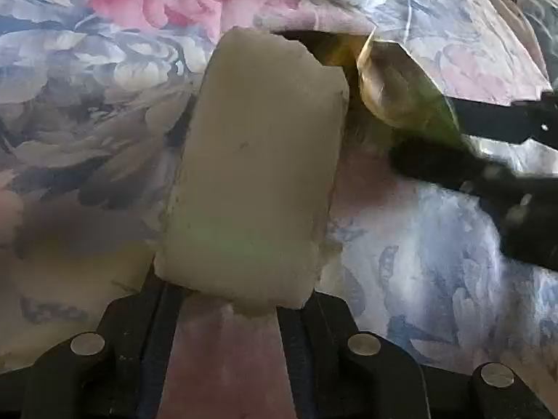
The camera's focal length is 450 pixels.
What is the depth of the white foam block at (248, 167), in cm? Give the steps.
Physical size ≈ 2.7 cm
Endpoints: (181, 155), (334, 184)
Size in the image = √((334 − 181)² + (184 − 155)²) = 156 px
Distance = focal length × physical size / size in the image = 450 × 2.7 / 156 = 7.8 cm
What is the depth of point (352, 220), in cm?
17.1
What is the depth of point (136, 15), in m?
0.205
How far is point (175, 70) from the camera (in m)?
0.191
